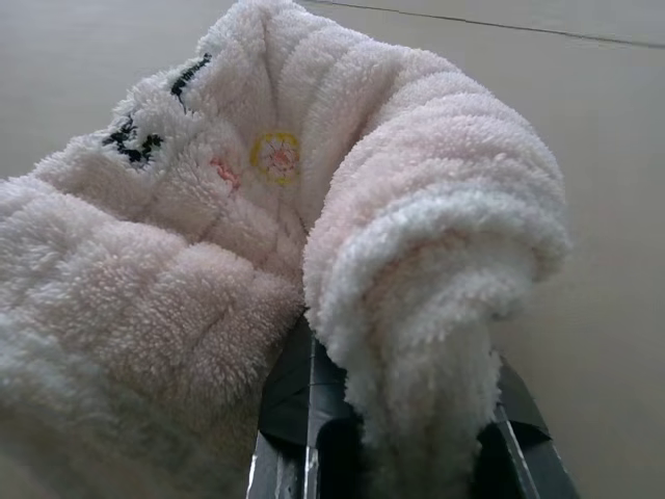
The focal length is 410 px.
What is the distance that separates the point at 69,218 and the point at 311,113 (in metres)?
0.060

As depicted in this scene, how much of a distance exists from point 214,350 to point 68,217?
0.038 metres

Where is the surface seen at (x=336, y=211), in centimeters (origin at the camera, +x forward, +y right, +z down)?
(6.4, 0.2, -0.5)

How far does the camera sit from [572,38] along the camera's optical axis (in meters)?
0.193

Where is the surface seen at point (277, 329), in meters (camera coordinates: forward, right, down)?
(0.081, -0.008, 0.016)

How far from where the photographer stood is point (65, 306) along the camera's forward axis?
0.071 meters

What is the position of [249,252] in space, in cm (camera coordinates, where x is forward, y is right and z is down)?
(9.3, -1.6, 0.1)

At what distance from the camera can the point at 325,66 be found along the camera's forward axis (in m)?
0.106

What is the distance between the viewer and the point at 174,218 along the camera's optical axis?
3.59 inches

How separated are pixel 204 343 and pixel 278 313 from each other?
15mm

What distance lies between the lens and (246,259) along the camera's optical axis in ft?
0.296

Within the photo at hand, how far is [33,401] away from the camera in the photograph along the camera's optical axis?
0.216ft

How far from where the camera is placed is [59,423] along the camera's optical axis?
69mm

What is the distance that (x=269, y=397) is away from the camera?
0.061 meters

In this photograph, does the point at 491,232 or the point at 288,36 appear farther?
the point at 288,36

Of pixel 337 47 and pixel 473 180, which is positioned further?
pixel 337 47

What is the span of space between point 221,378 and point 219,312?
0.012 meters

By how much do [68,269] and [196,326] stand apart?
0.98 inches

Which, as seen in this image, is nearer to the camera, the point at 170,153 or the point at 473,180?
the point at 473,180

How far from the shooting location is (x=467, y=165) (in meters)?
0.062

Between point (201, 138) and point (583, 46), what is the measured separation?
0.619ft
